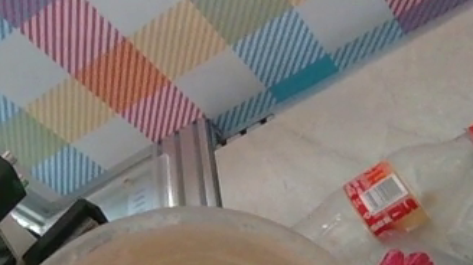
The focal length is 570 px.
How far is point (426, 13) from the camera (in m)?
0.659
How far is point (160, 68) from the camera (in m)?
0.688
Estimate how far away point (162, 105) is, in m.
0.734
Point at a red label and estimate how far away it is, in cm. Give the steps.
Location: (378, 193)
Edge pixels: (364, 173), (397, 221)
Size in pixels = √((397 − 364)² + (221 − 173)²) = 58 px
Physical size ≈ 4.9 cm
Depth = focal length × physical size ÷ size in pixels = 570 × 4.9 ÷ 58 = 48.2 cm
